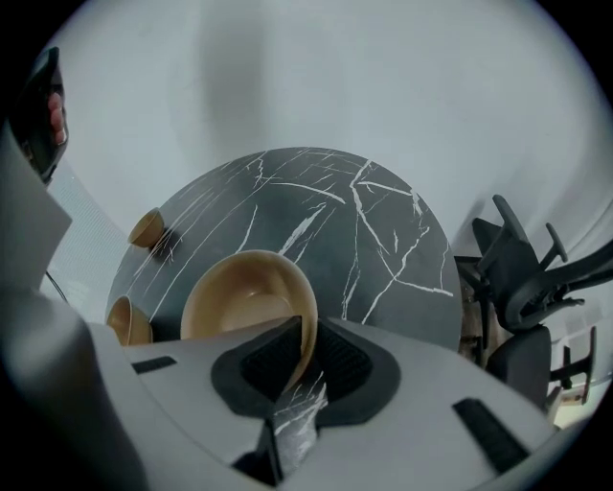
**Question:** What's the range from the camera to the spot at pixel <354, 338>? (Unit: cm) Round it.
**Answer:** About 7 cm.

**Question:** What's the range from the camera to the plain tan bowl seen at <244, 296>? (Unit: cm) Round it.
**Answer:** About 14 cm.

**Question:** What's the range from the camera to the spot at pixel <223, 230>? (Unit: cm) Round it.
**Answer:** About 24 cm.

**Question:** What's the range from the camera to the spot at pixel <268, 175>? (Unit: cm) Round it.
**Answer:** About 34 cm.

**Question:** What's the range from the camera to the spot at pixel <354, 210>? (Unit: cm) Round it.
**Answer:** About 21 cm.

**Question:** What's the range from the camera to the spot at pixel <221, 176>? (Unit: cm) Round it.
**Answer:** About 41 cm.

